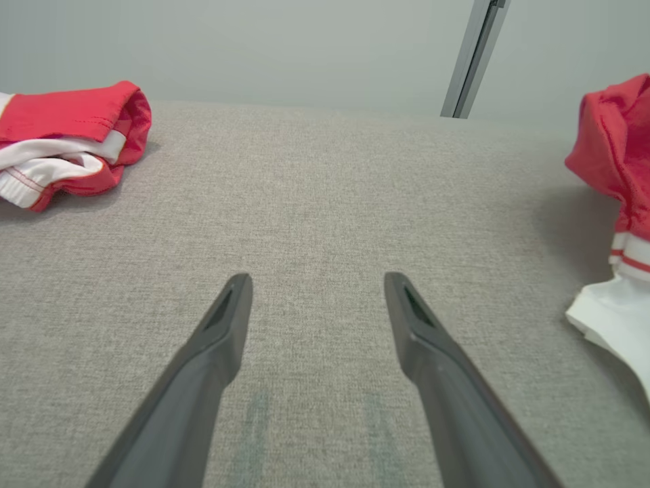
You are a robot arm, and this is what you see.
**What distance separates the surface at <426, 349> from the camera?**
About 2.9 in.

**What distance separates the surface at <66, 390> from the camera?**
About 5.3 in.

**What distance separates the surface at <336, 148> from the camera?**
About 11.9 in.

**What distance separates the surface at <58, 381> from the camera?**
About 5.4 in.

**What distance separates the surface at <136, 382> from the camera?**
About 5.4 in.

